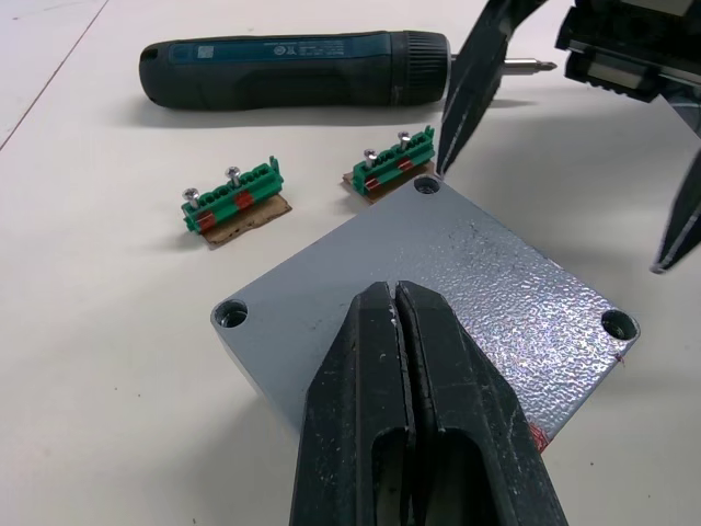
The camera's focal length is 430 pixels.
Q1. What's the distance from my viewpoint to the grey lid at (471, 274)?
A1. 11.0cm, roughly.

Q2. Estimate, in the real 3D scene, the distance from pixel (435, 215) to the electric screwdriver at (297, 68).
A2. ~15.1cm

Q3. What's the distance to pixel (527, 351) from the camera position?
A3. Depth: 9.7cm.

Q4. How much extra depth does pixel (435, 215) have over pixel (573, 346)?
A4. Close to 2.4cm.

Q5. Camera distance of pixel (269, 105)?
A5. It's about 24.7cm away.

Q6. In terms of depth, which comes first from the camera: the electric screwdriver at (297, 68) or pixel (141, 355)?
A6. I'd say pixel (141, 355).

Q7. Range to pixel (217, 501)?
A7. 12.7cm or so.

